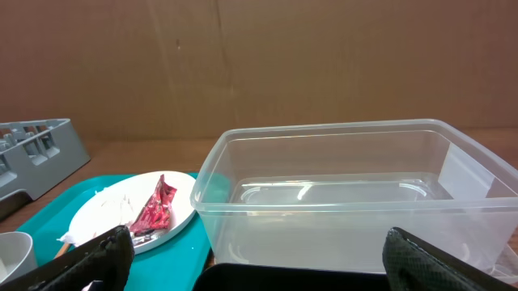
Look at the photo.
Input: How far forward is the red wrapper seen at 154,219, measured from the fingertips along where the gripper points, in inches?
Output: ~8.4 in
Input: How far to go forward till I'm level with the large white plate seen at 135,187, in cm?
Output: ~31.0 cm
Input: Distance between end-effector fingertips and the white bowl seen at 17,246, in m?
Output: ~0.381 m
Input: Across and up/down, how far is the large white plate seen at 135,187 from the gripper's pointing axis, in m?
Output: Left: 0.213 m; down: 0.185 m
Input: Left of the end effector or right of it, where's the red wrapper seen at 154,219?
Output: Left
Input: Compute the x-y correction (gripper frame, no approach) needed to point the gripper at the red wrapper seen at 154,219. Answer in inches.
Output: Left: 5.6 in; down: 6.8 in
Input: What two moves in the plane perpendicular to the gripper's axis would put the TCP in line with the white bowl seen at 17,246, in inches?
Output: Left: 11.6 in; down: 6.9 in
